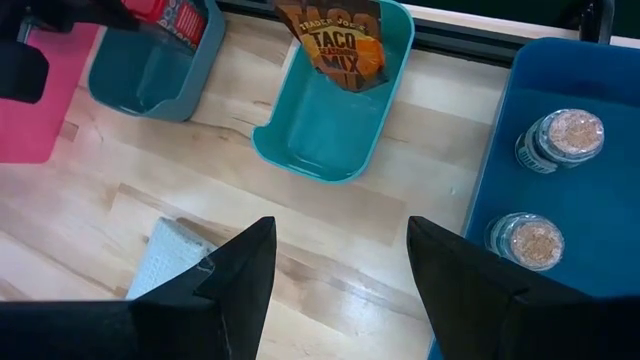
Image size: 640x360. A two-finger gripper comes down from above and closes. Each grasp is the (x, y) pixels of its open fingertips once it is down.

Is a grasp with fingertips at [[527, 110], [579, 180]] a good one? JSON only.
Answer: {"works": true}

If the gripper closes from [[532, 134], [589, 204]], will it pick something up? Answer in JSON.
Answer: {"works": false, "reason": "finger_hits_object"}

